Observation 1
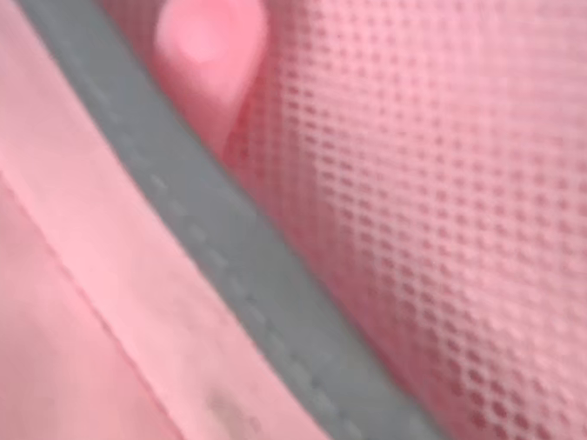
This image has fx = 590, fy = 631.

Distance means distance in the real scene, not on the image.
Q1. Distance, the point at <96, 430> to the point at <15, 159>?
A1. 1.3 inches

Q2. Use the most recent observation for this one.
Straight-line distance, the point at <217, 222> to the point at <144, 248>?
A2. 0.4 inches

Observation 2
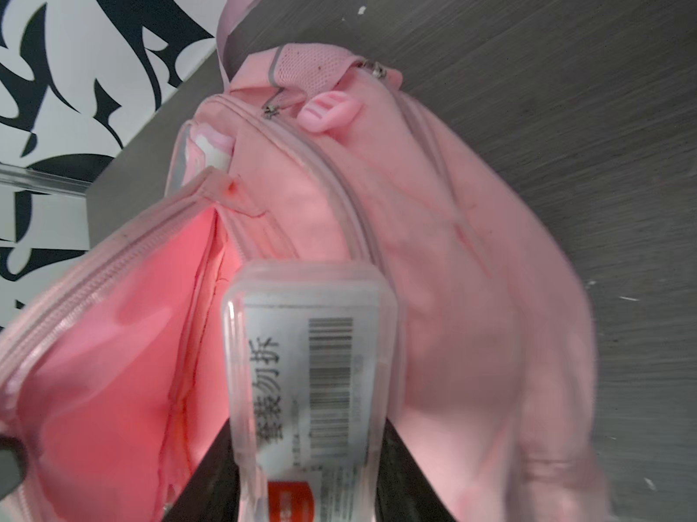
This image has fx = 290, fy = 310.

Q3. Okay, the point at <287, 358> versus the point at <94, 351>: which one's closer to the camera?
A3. the point at <287, 358>

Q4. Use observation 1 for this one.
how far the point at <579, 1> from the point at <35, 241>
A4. 2.7 inches

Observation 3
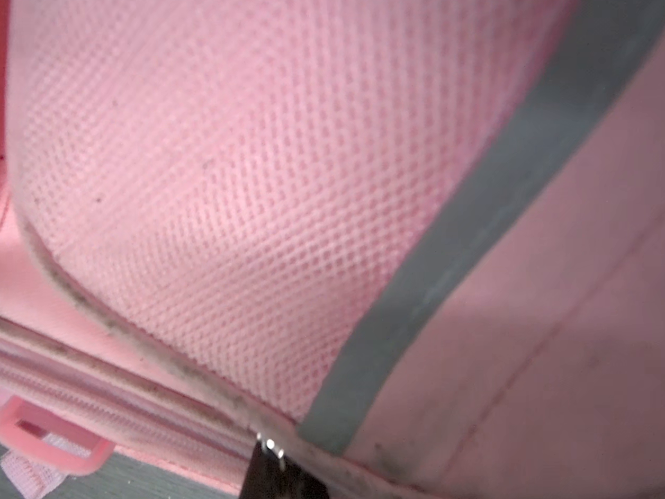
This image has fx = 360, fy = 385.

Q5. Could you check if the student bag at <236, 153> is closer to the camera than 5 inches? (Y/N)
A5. Y

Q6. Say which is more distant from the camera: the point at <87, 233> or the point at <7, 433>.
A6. the point at <7, 433>

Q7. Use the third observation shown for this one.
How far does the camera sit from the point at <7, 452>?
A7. 6.2 inches

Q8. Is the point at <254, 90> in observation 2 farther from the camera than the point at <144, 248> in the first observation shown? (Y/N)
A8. Y

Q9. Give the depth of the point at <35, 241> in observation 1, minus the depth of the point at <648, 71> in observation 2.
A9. -4.4 inches

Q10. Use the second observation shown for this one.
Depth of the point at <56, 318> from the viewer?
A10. 3.1 inches

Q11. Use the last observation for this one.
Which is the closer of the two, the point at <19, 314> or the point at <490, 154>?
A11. the point at <490, 154>

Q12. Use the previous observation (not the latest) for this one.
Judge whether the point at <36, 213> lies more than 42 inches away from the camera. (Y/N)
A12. N

